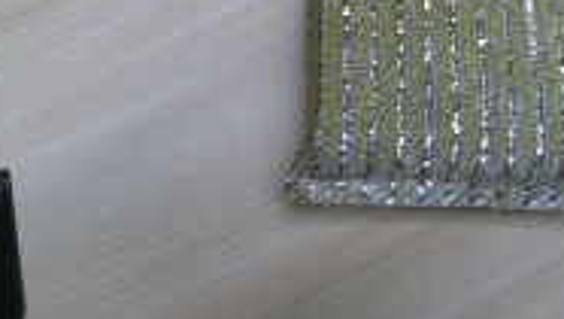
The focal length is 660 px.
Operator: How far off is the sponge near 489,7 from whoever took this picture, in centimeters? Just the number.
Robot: 17.3
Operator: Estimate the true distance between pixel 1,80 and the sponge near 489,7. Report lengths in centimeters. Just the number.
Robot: 12.7
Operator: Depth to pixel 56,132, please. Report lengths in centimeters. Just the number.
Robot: 16.2
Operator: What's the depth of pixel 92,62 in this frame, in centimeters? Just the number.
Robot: 16.8
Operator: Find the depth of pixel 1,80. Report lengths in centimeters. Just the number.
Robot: 16.5
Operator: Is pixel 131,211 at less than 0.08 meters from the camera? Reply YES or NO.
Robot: NO.
